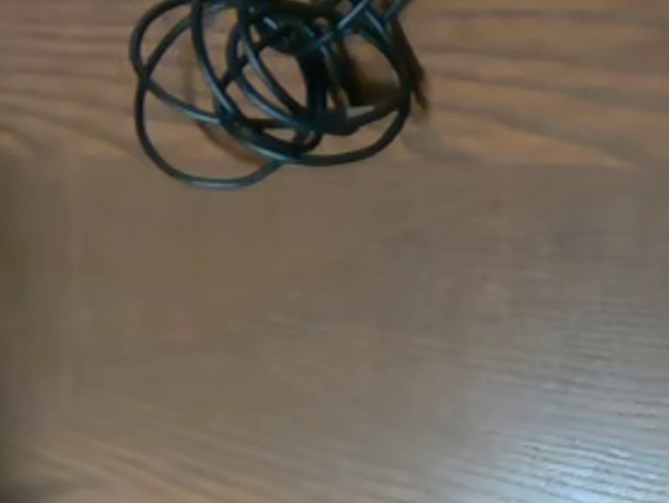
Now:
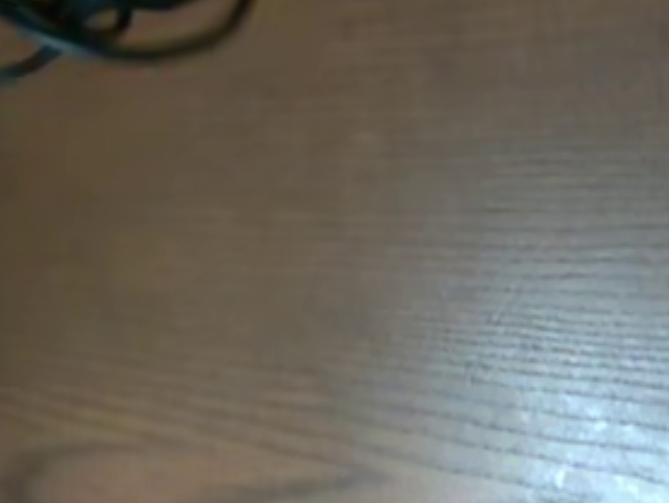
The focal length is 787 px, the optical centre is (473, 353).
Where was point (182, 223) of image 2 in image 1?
[330, 336]
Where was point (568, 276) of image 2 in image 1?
[642, 415]
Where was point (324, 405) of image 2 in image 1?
[418, 500]
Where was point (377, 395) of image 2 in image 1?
[466, 497]
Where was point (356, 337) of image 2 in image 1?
[457, 445]
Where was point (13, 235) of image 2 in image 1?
[183, 328]
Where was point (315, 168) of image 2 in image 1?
[449, 306]
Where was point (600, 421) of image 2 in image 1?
out of view
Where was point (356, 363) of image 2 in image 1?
[453, 468]
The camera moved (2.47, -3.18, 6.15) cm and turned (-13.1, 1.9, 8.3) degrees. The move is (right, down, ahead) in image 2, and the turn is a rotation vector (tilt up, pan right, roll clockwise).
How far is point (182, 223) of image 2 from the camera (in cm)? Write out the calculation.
In image 1: (330, 336)
Lens distortion: small
Corrected for the turn = (330, 336) rotated by (13.1, -1.9, -8.3) degrees = (284, 176)
Parallax in x = 284 - 182 = 102 px
Pixels from centre = 284 - 473 = -189 px
Depth = (focal length · move right - pixels from centre · move ahead) / parallax = (787 · 2.47 - (-189) · 6.15) / 102 = (1943.89 - (-1162.35)) / 102 = 3106.24 / 102 = 30.5 cm
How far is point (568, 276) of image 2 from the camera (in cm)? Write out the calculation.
In image 1: (642, 415)
Lens distortion: small
Corrected for the turn = (642, 415) rotated by (13.1, -1.9, -8.3) degrees = (611, 211)
Parallax in y = 211 - 276 = -65 px
Pixels from centre = 211 - 353 = -142 px
Depth = (focal length · move down - pixels from centre · move ahead) / parallax = (787 · (-3.18) - (-142) · 6.15) / (-65) = (-2502.66 - (-873.3)) / (-65) = -1629.36 / (-65) = 25.1 cm
